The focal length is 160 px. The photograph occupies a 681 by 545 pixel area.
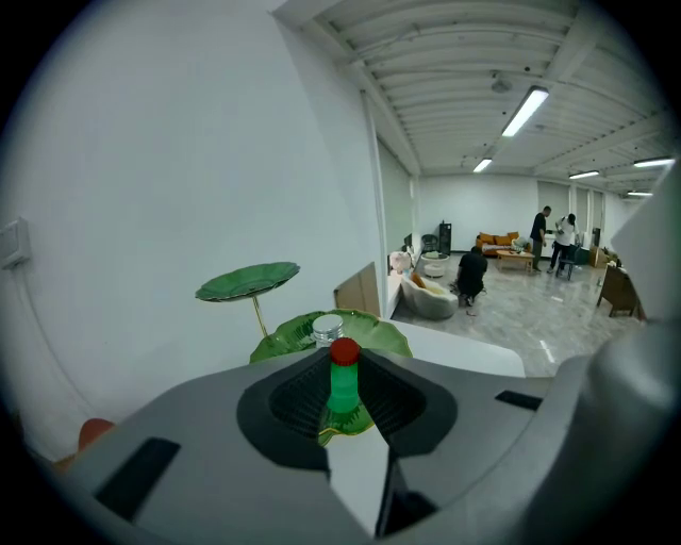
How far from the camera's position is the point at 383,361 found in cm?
8.3

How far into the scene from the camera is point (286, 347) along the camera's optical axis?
224 mm

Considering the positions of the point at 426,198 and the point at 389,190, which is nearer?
the point at 389,190

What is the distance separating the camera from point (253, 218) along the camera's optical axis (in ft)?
1.604

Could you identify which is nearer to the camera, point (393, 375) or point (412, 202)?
point (393, 375)

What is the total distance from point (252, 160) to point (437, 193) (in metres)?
5.898

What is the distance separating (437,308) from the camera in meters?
1.918

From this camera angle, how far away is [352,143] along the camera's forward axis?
1.023 metres

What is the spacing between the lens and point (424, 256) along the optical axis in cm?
351.9

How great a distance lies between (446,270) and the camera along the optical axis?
3591 mm

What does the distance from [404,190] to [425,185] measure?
75.19 inches

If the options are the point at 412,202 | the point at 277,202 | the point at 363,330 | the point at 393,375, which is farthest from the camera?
the point at 412,202

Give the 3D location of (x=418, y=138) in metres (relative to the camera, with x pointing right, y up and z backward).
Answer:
(1.503, 2.623, -2.513)

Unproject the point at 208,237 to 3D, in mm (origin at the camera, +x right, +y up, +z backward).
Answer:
(-381, 90, -369)

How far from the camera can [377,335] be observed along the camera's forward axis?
9.07 inches

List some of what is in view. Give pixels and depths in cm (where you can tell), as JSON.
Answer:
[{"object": "silver-lidded jar", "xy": [327, 328], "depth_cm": 15.6}, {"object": "white wall", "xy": [161, 161]}, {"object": "red cap", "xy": [344, 350], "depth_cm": 10.3}]

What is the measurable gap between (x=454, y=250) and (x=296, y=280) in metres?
5.926

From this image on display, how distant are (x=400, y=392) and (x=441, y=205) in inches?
240.70
